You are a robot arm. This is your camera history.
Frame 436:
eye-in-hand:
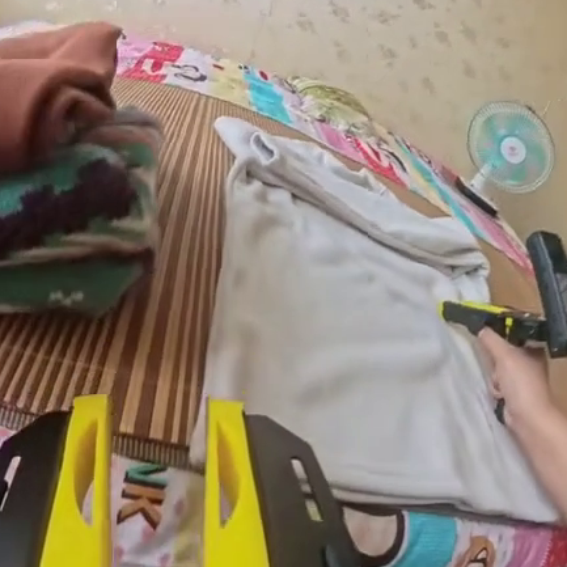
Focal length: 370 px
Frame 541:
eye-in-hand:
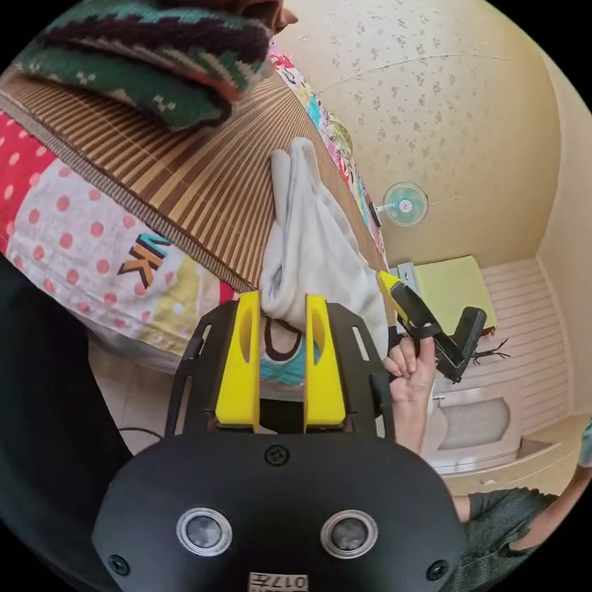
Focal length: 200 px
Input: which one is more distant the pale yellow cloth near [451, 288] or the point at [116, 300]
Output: The pale yellow cloth near [451, 288]
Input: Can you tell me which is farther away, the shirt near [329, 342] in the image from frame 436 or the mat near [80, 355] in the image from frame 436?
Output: The shirt
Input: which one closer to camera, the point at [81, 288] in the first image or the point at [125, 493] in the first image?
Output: The point at [125, 493] in the first image
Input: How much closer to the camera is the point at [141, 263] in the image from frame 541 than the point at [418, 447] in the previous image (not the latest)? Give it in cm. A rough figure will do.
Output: 19 centimetres
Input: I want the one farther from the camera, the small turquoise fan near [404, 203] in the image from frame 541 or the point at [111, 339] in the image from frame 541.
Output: The small turquoise fan near [404, 203] in the image from frame 541
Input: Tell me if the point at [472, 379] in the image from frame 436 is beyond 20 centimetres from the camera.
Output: Yes
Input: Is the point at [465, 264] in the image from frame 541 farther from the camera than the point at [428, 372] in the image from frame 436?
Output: Yes
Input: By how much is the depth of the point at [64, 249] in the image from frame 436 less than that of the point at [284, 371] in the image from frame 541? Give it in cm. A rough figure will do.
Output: 7 centimetres
